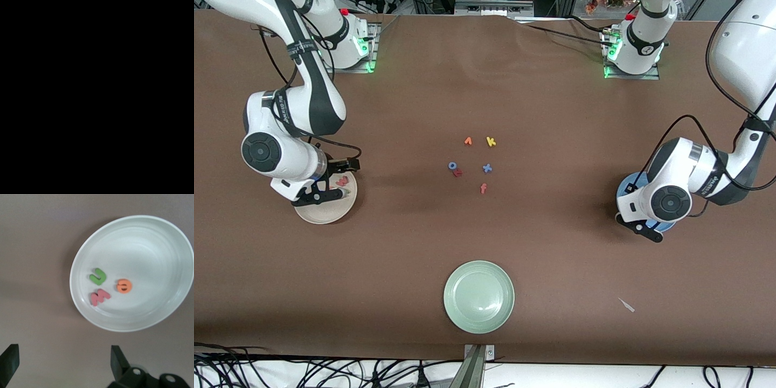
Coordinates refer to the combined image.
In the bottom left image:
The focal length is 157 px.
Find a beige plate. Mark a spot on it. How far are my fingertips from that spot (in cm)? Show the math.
Where the fingertips would meet: at (66, 348), depth ~ 16.4 cm
Beige plate: at (172, 254), depth ~ 24.6 cm
Forward = object depth - fingertip depth = 24.6 - 16.4 = 8.2 cm
Right of the fingertips ~ 16.4 cm
Down from the fingertips ~ -11.8 cm
Distance = sqrt(forward**2 + right**2 + down**2) = sqrt(8.2**2 + 16.4**2 + (-11.8)**2) = 21.8 cm
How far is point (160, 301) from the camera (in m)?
0.282
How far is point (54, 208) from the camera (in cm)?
23.3
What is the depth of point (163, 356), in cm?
35.3
